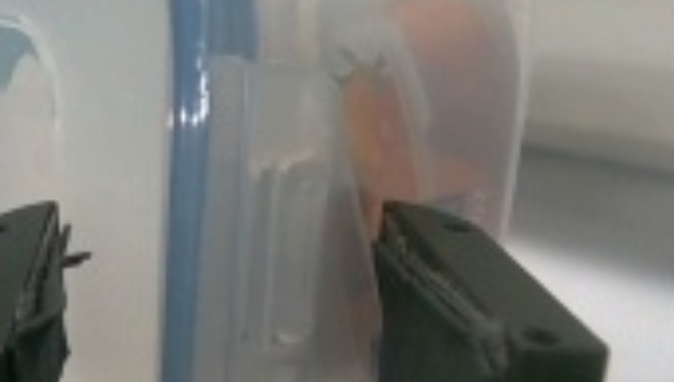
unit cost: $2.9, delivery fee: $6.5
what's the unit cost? $2.9
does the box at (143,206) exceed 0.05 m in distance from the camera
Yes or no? Yes.
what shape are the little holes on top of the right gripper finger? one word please round
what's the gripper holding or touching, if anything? no clear grip, but a plastic container's edge is between its jaws
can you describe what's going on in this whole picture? it's a blurry close-up of a cloudy see-through plastic container with a white part and a blue strip, and something orange shows through it. two dark gripper fingers come in from the bottom left and bottom right. the background on the right is pale and grey.
